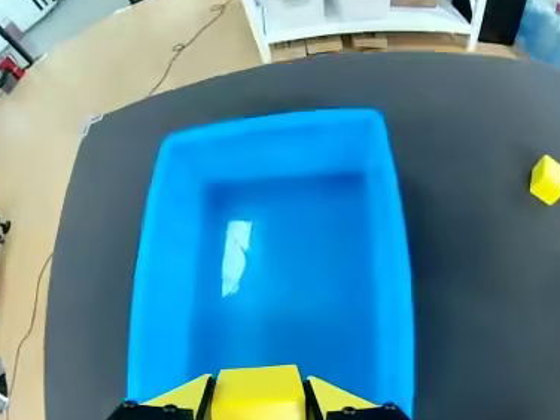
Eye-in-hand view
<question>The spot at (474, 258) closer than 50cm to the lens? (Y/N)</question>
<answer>Y</answer>
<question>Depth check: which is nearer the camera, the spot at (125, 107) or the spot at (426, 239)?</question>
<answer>the spot at (426, 239)</answer>
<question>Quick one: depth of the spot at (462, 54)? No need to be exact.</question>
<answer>33cm</answer>
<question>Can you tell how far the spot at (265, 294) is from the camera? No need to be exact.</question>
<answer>24cm</answer>
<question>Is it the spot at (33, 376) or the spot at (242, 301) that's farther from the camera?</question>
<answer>the spot at (33, 376)</answer>
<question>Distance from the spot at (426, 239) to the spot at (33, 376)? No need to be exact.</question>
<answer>172cm</answer>
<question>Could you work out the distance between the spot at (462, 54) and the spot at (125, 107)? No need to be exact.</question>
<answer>46cm</answer>
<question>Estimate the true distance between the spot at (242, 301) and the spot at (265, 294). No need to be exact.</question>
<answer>2cm</answer>
